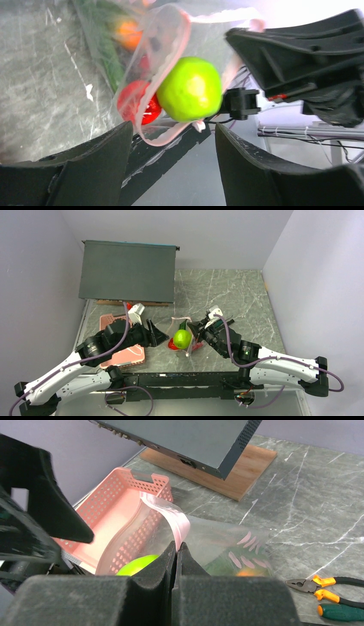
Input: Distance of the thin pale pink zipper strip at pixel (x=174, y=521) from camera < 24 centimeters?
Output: yes
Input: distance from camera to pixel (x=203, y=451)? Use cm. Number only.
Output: 28.7
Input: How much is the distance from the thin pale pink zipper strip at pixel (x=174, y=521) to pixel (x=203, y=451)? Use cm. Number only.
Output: 19.1
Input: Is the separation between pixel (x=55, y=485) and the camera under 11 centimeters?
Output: no
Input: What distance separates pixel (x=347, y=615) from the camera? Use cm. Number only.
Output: 30.1
